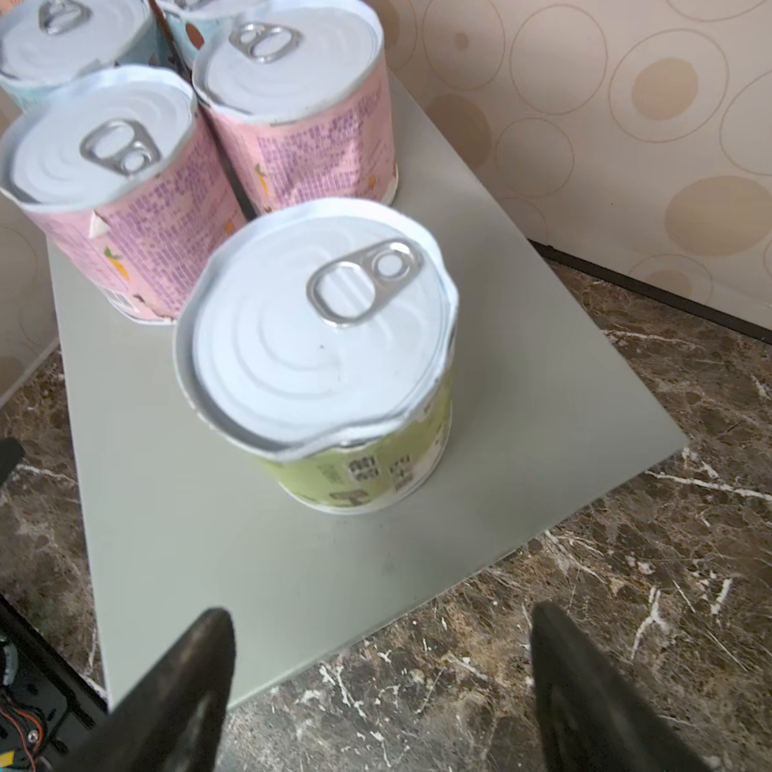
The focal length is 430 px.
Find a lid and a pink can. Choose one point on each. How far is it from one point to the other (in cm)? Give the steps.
Lid: at (289, 57), depth ≈ 16.7 cm
Pink can: at (109, 165), depth ≈ 14.8 cm
Offset across the image ≈ 7.5 cm
Depth offset = 16.7 - 14.8 = 1.9 cm
Distance = √(offset across the image² + depth offset²) = √(7.5² + 1.9²) = 7.7 cm
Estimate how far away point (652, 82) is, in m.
0.436
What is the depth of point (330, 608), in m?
0.140
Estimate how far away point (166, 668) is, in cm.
7.4
